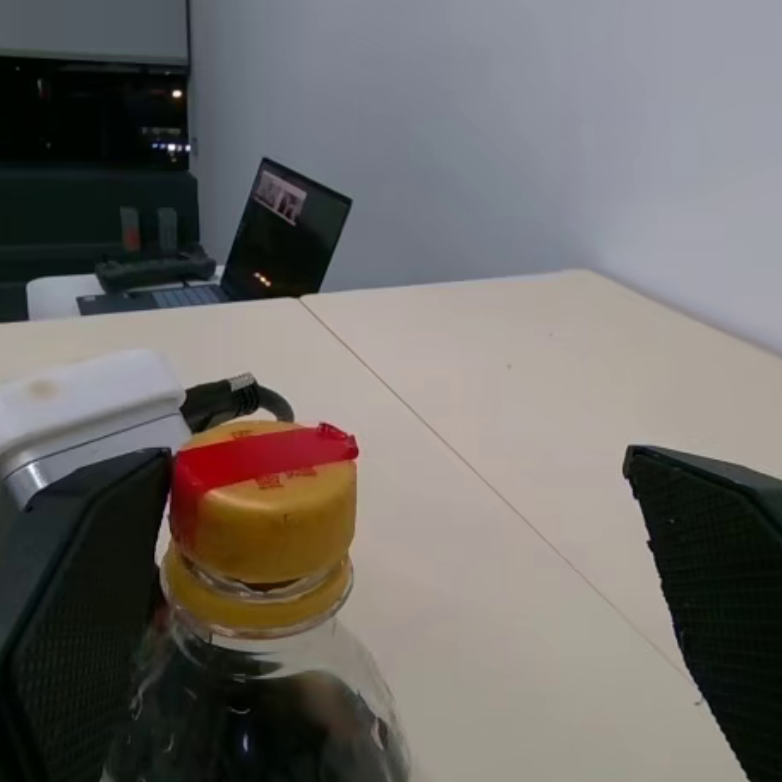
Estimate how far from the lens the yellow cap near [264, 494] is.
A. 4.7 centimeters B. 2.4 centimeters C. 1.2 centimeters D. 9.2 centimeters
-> D
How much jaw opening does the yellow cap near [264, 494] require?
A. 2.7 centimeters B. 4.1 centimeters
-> A
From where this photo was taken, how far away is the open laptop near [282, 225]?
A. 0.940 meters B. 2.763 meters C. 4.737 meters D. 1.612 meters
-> A
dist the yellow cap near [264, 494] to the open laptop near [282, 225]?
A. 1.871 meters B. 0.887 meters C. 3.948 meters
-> B
